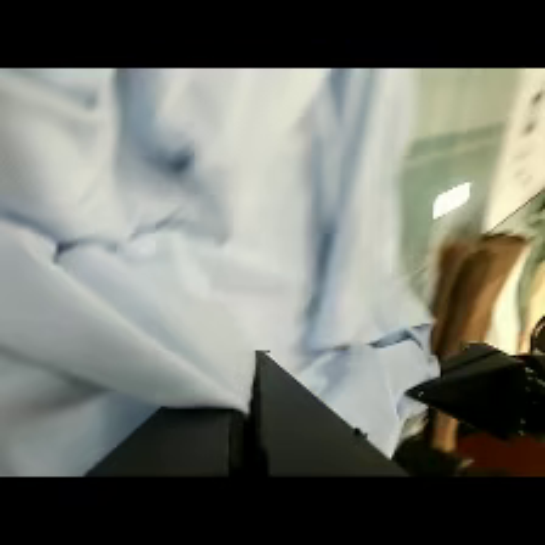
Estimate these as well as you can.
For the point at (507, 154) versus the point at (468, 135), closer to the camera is the point at (468, 135).
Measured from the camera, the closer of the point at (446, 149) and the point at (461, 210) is the point at (446, 149).
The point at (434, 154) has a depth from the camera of 50.3 cm.
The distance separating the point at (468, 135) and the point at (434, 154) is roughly 9.1 cm.
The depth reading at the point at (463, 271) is 67.2 cm.
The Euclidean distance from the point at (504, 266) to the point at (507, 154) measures 13.5 cm.
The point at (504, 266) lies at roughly 70.7 cm from the camera.
